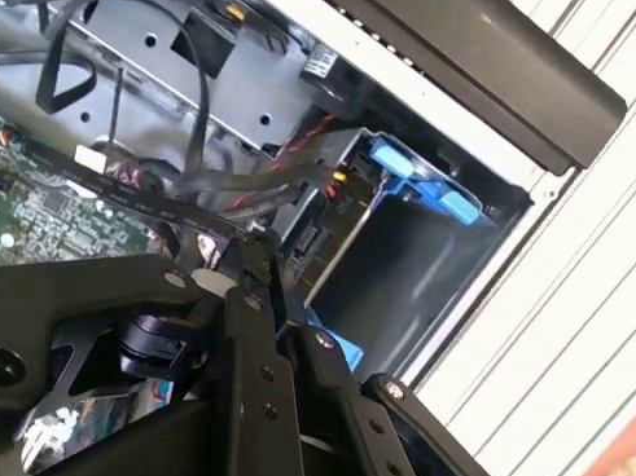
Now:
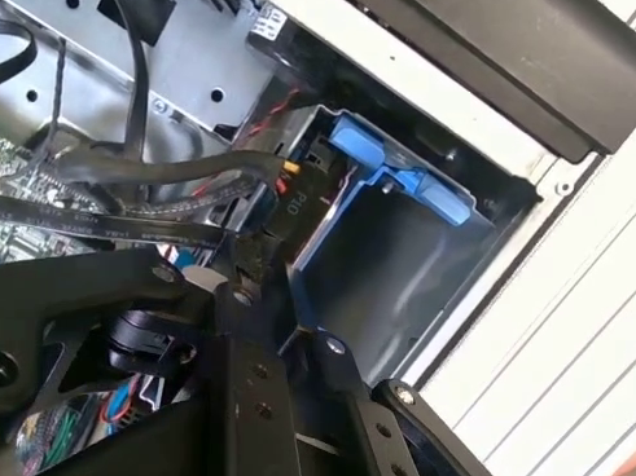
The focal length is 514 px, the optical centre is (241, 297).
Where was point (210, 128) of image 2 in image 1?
[258, 147]
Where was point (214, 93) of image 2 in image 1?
[263, 118]
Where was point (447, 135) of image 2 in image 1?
[462, 152]
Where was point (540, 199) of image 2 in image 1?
[533, 203]
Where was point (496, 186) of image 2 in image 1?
[497, 194]
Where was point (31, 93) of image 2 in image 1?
[85, 115]
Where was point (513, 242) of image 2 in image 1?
[512, 236]
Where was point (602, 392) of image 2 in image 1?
[581, 388]
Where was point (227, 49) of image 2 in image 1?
[275, 83]
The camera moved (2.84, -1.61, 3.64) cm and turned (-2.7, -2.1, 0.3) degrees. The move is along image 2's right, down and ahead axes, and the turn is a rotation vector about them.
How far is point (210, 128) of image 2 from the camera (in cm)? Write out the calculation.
Same point in image 1: (258, 147)
Lens distortion: small
Corrected for the turn = (258, 147) rotated by (2.7, 2.1, -0.3) degrees = (276, 120)
Shift in x = 276 - 210 = 66 px
Pixels from centre = 276 - 241 = 35 px
Depth = (focal length · move right - pixels from centre · move ahead) / shift = (514 · 2.84 - 35 · 3.64) / 66 = (1459.76 - 127.4) / 66 = 1332.36 / 66 = 20.2 cm
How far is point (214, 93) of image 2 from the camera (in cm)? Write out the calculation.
Same point in image 1: (263, 118)
Lens distortion: small
Corrected for the turn = (263, 118) rotated by (2.7, 2.1, -0.3) degrees = (281, 90)
Shift in x = 281 - 214 = 67 px
Pixels from centre = 281 - 241 = 40 px
Depth = (focal length · move right - pixels from centre · move ahead) / shift = (514 · 2.84 - 40 · 3.64) / 67 = (1459.76 - 145.6) / 67 = 1314.16 / 67 = 19.6 cm
